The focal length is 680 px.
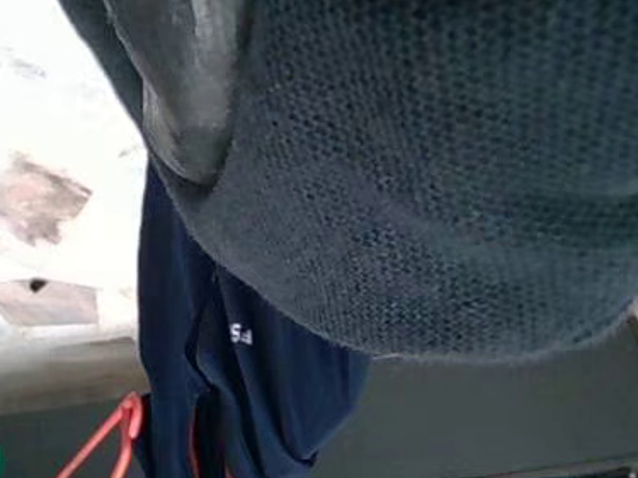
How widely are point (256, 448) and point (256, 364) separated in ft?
0.262

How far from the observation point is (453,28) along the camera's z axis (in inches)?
2.91

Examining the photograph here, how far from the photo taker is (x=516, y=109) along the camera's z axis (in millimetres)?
78

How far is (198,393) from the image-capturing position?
69.2 centimetres

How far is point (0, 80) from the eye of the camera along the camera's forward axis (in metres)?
1.071

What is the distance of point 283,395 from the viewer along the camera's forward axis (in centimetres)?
64.0

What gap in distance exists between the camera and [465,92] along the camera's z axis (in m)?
0.078

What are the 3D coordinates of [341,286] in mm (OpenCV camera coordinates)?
(2, 5, 78)

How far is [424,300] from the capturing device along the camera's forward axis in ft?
0.248

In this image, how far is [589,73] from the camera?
7.4 centimetres

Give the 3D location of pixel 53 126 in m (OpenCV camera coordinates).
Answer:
(-0.473, -0.201, 1.168)

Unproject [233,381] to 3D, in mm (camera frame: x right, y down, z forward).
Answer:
(-85, 143, 679)

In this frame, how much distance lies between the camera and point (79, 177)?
1281 millimetres
